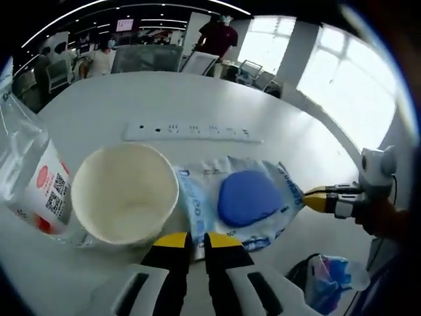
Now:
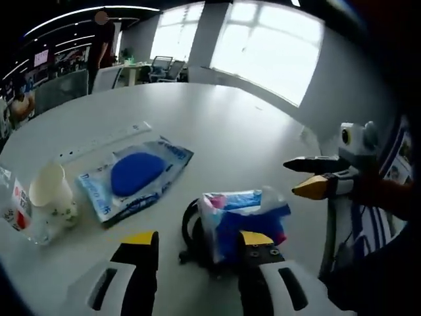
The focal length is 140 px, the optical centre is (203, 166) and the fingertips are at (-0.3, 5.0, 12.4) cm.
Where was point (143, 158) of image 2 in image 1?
[263, 183]
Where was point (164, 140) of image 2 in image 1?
[283, 169]
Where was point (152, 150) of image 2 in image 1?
[272, 176]
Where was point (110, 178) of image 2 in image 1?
[219, 193]
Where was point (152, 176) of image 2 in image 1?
[268, 213]
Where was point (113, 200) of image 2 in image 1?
[216, 228]
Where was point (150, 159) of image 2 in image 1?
[269, 188]
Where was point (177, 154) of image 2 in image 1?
[294, 195]
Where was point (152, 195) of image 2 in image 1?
[262, 238]
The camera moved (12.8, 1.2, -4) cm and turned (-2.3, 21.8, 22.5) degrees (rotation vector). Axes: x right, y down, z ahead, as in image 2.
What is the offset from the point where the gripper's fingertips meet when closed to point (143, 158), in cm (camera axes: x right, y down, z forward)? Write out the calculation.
Same point in image 1: (263, 183)
Lens distortion: too large to triangulate
Depth ~ 25.3 cm
Right of the camera ~ -11.6 cm
Down from the camera ~ -1.5 cm
From the fingertips = (right, down, depth) - fingertips = (-11.6, -1.5, 25.3) - (-0.3, 5.0, 12.4) = (-11.3, -6.5, 12.9) cm
If I closed now, would that point be between the fingertips? no
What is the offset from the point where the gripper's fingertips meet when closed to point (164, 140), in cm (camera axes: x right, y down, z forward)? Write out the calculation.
Same point in image 1: (283, 169)
Lens distortion: too large to triangulate
Depth ~ 31.2 cm
Right of the camera ~ -9.1 cm
Down from the camera ~ -6.0 cm
From the fingertips = (right, down, depth) - fingertips = (-9.1, -6.0, 31.2) - (-0.3, 5.0, 12.4) = (-8.8, -11.0, 18.8) cm
If I closed now, would that point be between the fingertips? no
